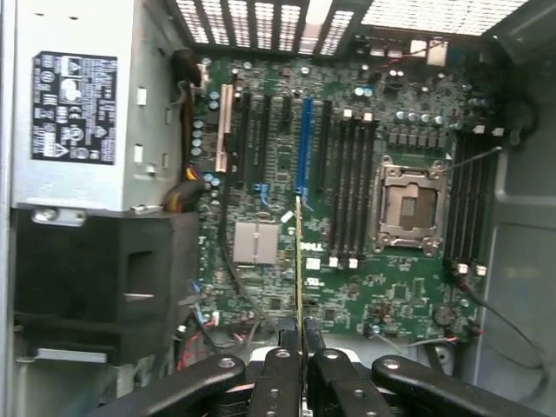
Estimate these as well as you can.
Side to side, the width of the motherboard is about 29.5 cm.
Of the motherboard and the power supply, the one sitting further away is the motherboard.
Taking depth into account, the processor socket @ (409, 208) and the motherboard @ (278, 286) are 16.1 cm apart.
